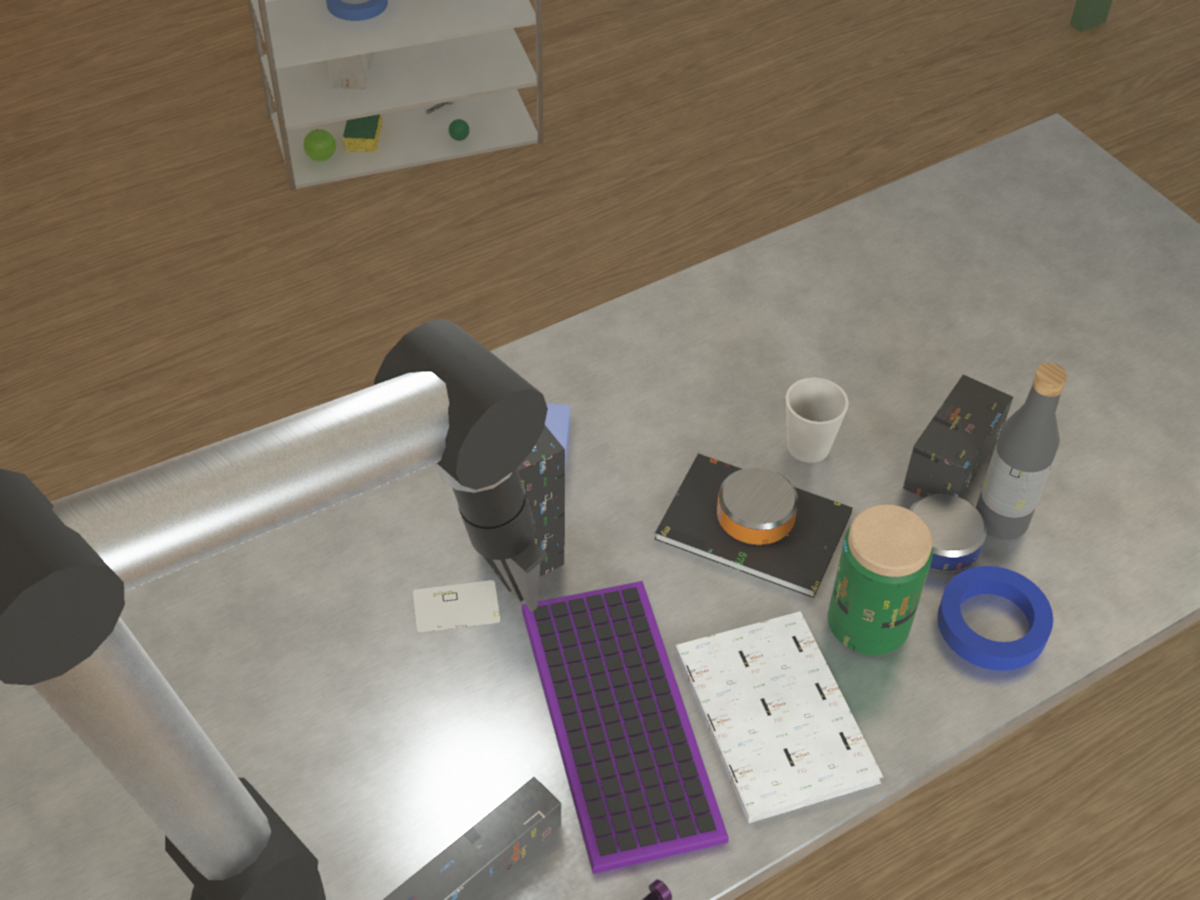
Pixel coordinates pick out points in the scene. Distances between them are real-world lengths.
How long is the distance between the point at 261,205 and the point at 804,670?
181.8 cm

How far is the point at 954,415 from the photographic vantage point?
170.7 cm

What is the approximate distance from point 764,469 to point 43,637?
93.8 centimetres

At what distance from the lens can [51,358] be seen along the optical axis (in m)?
2.734

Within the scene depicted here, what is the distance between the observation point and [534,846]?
4.734 feet

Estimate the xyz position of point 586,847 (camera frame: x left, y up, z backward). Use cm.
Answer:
(1.2, -36.7, -143.8)

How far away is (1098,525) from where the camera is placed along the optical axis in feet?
5.597

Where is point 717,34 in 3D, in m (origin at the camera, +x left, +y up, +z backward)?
(-0.257, 0.907, -3.401)

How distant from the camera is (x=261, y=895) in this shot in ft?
4.182

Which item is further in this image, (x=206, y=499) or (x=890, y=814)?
(x=890, y=814)

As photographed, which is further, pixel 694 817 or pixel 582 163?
pixel 582 163

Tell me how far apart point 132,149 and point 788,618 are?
2035 mm

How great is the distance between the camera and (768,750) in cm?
150.2

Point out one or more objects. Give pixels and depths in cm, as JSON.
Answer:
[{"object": "cup", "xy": [813, 417], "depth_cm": 177.0}, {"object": "book", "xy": [765, 562], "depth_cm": 165.0}]

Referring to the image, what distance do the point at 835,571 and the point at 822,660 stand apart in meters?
0.124

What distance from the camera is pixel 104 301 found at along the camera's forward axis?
282.8 centimetres

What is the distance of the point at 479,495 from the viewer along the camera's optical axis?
1211mm

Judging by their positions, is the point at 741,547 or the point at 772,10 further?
the point at 772,10
